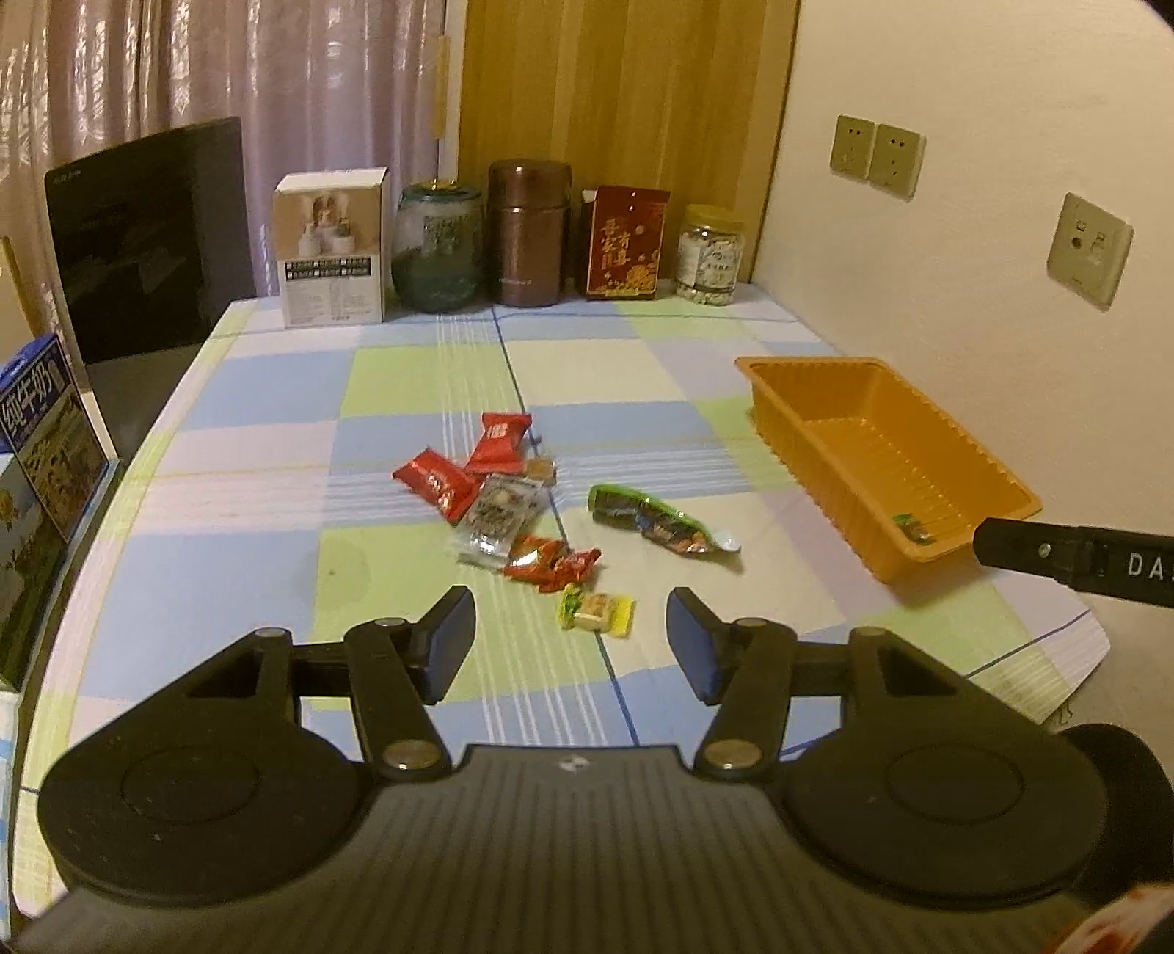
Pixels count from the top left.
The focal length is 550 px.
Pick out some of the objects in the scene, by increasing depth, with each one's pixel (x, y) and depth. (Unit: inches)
- yellow wrapped candy: [608, 614], 12.8 in
- red snack packet: [549, 564], 13.9 in
- clear plastic snack packet: [486, 533], 14.2 in
- green snack packet: [622, 507], 15.1 in
- red snack packet: [433, 477], 15.4 in
- red snack packet: [497, 450], 17.2 in
- orange plastic basket: [904, 484], 18.5 in
- white cardboard box: [328, 227], 21.6 in
- black monitor: [150, 233], 24.2 in
- brown metal canister: [528, 201], 24.8 in
- green glass jar: [436, 264], 25.1 in
- red paper box: [626, 237], 27.3 in

